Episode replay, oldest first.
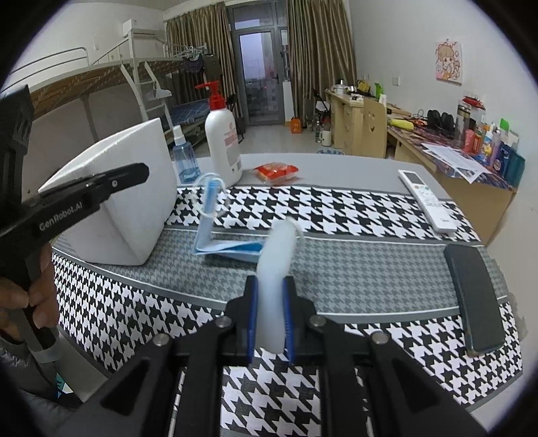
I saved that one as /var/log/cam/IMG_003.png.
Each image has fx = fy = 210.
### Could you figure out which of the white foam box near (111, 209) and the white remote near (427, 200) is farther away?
The white remote

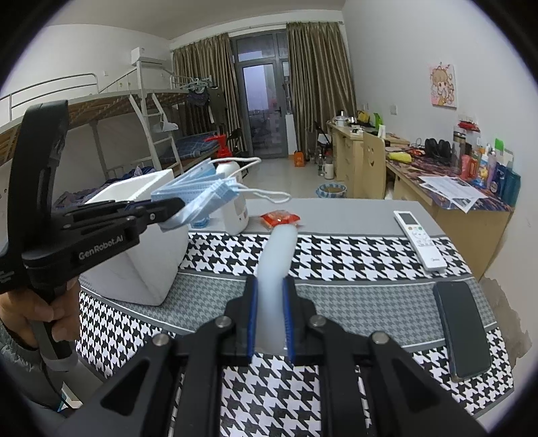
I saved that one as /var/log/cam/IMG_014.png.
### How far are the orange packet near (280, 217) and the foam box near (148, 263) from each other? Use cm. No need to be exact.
About 26 cm

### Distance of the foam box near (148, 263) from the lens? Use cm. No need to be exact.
About 24 cm

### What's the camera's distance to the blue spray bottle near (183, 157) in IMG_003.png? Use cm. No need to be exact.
About 38 cm

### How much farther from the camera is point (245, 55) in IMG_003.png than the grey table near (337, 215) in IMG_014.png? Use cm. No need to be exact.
227 cm

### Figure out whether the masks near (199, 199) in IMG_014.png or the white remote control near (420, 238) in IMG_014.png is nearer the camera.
The masks

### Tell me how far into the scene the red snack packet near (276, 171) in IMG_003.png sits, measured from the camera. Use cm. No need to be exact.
About 36 cm

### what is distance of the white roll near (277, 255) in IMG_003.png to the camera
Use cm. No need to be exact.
About 13 cm

